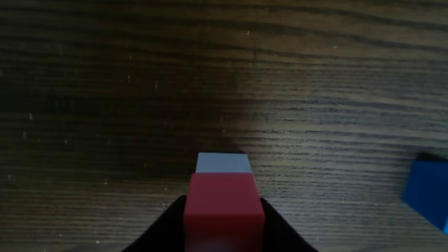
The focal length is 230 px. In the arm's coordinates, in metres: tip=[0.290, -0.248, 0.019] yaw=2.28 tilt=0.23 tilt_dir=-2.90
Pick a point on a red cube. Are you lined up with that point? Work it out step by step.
Red cube: pixel (224, 206)
Where the gripper would land: (217, 177)
Error right in the image ≈ 0.001 m
Error up in the image ≈ 0.015 m (measured parallel to the ground, though from here the point appears below the landing spot)
Image right, in the arm's axes = (cos(yaw), sin(yaw)) = (cos(2.28), sin(2.28)) = (-0.651, 0.759)
Image up, in the arm's axes = (-sin(yaw), cos(yaw)) = (-0.759, -0.651)
Move = error right · image right + error up · image up = 0.001 · (-0.651, 0.759) + 0.015 · (-0.759, -0.651) = (-0.012, -0.009) m
New position = tip + move = (0.290, -0.248) + (-0.012, -0.009) = (0.278, -0.257) m
Length of the move = √((-0.012)² + (-0.009)²) = 0.015 m
Lined up (within 0.02 m)? 0.015 < 0.02, so yes
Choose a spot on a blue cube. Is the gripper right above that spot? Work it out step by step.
Blue cube: pixel (427, 199)
Where the gripper would land: (217, 177)
Error right in the image ≈ 0.108 m
Error up in the image ≈ -0.008 m
Image right, in the arm's axes = (cos(yaw), sin(yaw)) = (cos(2.28), sin(2.28)) = (-0.651, 0.759)
Image up, in the arm's axes = (-sin(yaw), cos(yaw)) = (-0.759, -0.651)
Move = error right · image right + error up · image up = 0.108 · (-0.651, 0.759) + (-0.008) · (-0.759, -0.651) = (-0.064, 0.087) m
New position = tip + move = (0.290, -0.248) + (-0.064, 0.087) = (0.226, -0.161) m
Length of the move = √((-0.064)² + 0.087²) = 0.108 m
Lined up (within 0.02 m)? 0.108 ≥ 0.02, so no
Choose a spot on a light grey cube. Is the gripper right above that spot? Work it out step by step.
Light grey cube: pixel (223, 163)
Where the gripper would land: (217, 177)
Error right in the image ≈ 0.003 m
Error up in the image ≈ 0.014 m
Image right, in the arm's axes = (cos(yaw), sin(yaw)) = (cos(2.28), sin(2.28)) = (-0.651, 0.759)
Image up, in the arm's axes = (-sin(yaw), cos(yaw)) = (-0.759, -0.651)
Move = error right · image right + error up · image up = 0.003 · (-0.651, 0.759) + 0.014 · (-0.759, -0.651) = (-0.013, -0.007) m
New position = tip + move = (0.290, -0.248) + (-0.013, -0.007) = (0.277, -0.255) m
Length of the move = √((-0.013)² + (-0.007)²) = 0.015 m
Lined up (within 0.02 m)? 0.015 < 0.02, so yes
